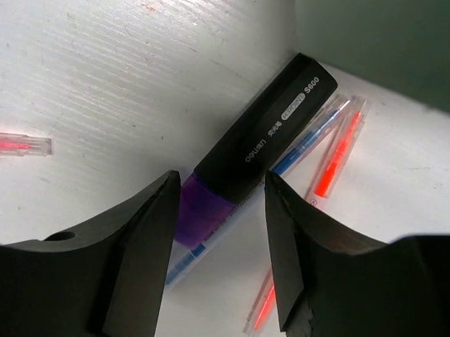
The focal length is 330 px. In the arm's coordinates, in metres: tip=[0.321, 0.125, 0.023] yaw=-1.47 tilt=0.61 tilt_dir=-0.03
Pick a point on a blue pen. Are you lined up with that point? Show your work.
Blue pen: at (310, 142)
Going straight down, the gripper lands at: (221, 179)
Offset right in the image ~ 0.044 m
Offset up in the image ~ 0.014 m
Image right, in the arm's axes = (cos(yaw), sin(yaw)) = (cos(-1.47), sin(-1.47)) = (0.101, -0.995)
Image up, in the arm's axes = (-sin(yaw), cos(yaw)) = (0.995, 0.101)
Move = offset right * image right + offset up * image up = 0.044 * (0.101, -0.995) + 0.014 * (0.995, 0.101) = (0.018, -0.042) m
Goal = tip + move = (0.321, 0.125) + (0.018, -0.042) = (0.339, 0.083) m
Length of the move = sqrt(0.018**2 + (-0.042)**2) = 0.046 m
Lined up (within 0.02 m)? 0.046 >= 0.02, so no
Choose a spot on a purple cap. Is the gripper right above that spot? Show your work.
Purple cap: at (202, 211)
Going straight down, the gripper lands at: (221, 179)
Offset right in the image ~ -0.009 m
Offset up in the image ~ -0.016 m
Image right, in the arm's axes = (cos(yaw), sin(yaw)) = (cos(-1.47), sin(-1.47)) = (0.101, -0.995)
Image up, in the arm's axes = (-sin(yaw), cos(yaw)) = (0.995, 0.101)
Move = offset right * image right + offset up * image up = -0.009 * (0.101, -0.995) + (-0.016) * (0.995, 0.101) = (-0.017, 0.007) m
Goal = tip + move = (0.321, 0.125) + (-0.017, 0.007) = (0.304, 0.132) m
Length of the move = sqrt((-0.017)**2 + 0.007**2) = 0.018 m
Lined up (within 0.02 m)? 0.018 < 0.02, so yes
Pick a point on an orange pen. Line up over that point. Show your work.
Orange pen: at (335, 158)
Going straight down, the gripper lands at: (221, 179)
Offset right in the image ~ 0.058 m
Offset up in the image ~ 0.004 m
Image right, in the arm's axes = (cos(yaw), sin(yaw)) = (cos(-1.47), sin(-1.47)) = (0.101, -0.995)
Image up, in the arm's axes = (-sin(yaw), cos(yaw)) = (0.995, 0.101)
Move = offset right * image right + offset up * image up = 0.058 * (0.101, -0.995) + 0.004 * (0.995, 0.101) = (0.010, -0.057) m
Goal = tip + move = (0.321, 0.125) + (0.010, -0.057) = (0.331, 0.068) m
Length of the move = sqrt(0.010**2 + (-0.057)**2) = 0.058 m
Lined up already (within 0.02 m)? 0.058 >= 0.02, so no
